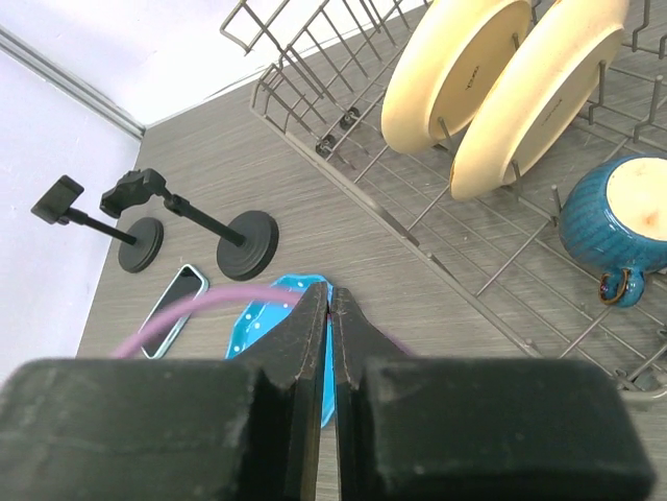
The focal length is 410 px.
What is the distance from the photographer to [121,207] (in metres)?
0.462

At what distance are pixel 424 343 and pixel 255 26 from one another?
648 mm

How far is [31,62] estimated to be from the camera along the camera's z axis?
2.676ft

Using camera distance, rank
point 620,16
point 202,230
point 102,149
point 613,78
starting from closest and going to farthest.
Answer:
point 620,16 < point 613,78 < point 202,230 < point 102,149

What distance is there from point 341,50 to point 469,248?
442 millimetres

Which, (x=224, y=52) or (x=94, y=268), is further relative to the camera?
(x=94, y=268)

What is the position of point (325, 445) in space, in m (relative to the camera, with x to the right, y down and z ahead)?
(-0.010, 0.212, 0.442)

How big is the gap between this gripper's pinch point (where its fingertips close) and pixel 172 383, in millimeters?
117

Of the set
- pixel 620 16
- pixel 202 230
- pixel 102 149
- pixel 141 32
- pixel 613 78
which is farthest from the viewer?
pixel 102 149

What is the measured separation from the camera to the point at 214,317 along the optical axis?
60.7 cm

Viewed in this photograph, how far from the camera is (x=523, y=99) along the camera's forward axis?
26.6 centimetres

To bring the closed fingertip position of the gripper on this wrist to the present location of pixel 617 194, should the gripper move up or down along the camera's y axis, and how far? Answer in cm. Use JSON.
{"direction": "up", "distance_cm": 5.5}

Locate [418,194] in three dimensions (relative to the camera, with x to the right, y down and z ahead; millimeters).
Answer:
(103, -68, 506)

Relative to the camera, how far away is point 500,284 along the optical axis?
414 mm

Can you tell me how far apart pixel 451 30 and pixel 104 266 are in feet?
2.588

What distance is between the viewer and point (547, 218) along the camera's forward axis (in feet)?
1.261

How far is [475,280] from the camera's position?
0.429 metres

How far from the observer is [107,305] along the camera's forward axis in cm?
76.5

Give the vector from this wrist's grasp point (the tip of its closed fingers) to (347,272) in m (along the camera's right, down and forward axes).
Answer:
(0.018, 0.011, 0.367)

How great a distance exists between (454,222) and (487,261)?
61 mm

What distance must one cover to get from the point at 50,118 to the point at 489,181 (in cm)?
91.4

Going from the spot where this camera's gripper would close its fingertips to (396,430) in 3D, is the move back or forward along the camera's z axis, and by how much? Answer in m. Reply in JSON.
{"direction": "back", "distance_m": 0.113}

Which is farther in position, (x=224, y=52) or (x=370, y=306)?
(x=224, y=52)

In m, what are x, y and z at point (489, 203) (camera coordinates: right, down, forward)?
(0.172, -0.052, 0.454)

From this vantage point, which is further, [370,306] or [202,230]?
[202,230]

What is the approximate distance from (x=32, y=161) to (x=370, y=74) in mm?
687

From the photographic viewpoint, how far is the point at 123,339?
2.300 feet
